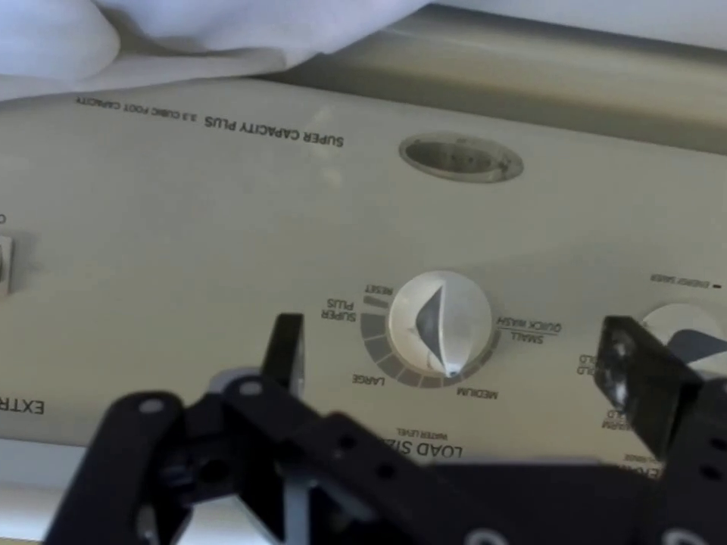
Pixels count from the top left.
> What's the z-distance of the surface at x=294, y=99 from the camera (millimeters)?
Looks like 214 mm.
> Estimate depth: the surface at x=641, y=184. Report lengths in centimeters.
That's 23.0 cm.
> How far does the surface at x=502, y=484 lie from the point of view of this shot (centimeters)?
Maybe 9.1 cm.
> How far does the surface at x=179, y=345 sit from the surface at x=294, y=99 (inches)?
approx 4.1 in
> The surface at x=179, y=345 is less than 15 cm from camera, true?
No
